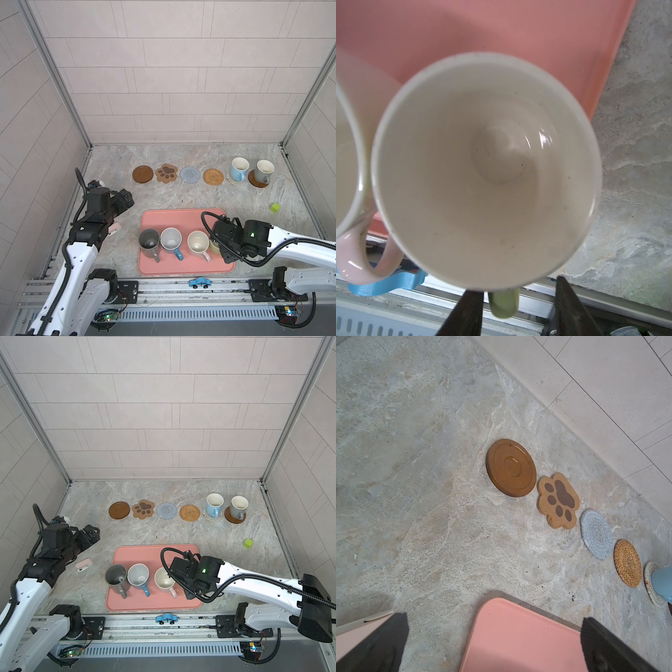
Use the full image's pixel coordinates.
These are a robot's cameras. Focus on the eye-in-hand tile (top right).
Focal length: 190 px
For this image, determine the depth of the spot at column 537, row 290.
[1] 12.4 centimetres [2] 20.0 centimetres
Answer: [2]
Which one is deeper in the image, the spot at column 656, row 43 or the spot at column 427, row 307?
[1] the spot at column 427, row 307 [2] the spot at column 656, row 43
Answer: [1]
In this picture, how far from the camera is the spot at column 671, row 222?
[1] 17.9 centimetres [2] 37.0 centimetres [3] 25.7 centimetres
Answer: [1]
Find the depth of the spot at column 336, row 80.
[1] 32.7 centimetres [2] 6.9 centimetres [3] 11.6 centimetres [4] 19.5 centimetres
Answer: [2]
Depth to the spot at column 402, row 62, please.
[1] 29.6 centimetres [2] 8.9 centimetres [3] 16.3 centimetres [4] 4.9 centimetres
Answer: [3]
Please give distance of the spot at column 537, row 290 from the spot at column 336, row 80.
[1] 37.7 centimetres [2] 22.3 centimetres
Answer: [2]
